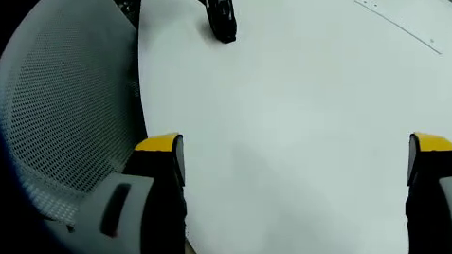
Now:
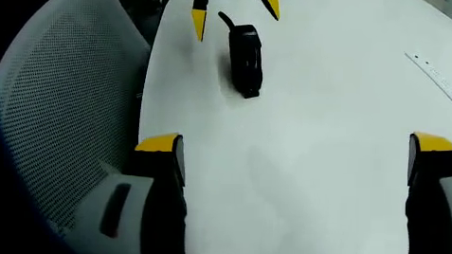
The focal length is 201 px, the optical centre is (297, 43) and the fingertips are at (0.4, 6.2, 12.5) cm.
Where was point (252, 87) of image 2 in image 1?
[229, 34]
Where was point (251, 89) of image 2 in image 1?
[229, 36]
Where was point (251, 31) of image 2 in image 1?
out of view
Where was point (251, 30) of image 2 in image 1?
out of view
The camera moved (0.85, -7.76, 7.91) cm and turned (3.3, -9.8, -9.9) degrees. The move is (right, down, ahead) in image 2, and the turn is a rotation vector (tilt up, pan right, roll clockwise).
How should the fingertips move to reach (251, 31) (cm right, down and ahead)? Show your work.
Same point in image 1: out of view, so can't triangulate
Depth ≈ 29.2 cm
Right of the camera = (x - centre x) · depth / focal length = (251 - 297) · 29.2 / 201 = -6.7 cm
Down from the camera = (y - centre y) · depth / focal length = (31 - 43) · 29.2 / 201 = -1.7 cm
Offset = (right, down, depth) - fingertips = (-6.7, -1.7, 29.2) - (0.4, 6.2, 12.5) = (-7.1, -7.9, 16.7) cm
Between the fingers? no
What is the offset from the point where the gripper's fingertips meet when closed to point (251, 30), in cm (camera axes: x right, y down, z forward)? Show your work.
Same point in image 1: out of view, so can't triangulate
Depth ≈ 29.4 cm
Right of the camera = (x - centre x) · depth / focal length = (251 - 297) · 29.4 / 201 = -6.7 cm
Down from the camera = (y - centre y) · depth / focal length = (30 - 43) · 29.4 / 201 = -1.9 cm
Offset = (right, down, depth) - fingertips = (-6.7, -1.9, 29.4) - (0.4, 6.2, 12.5) = (-7.1, -8.1, 16.9) cm
Between the fingers? no
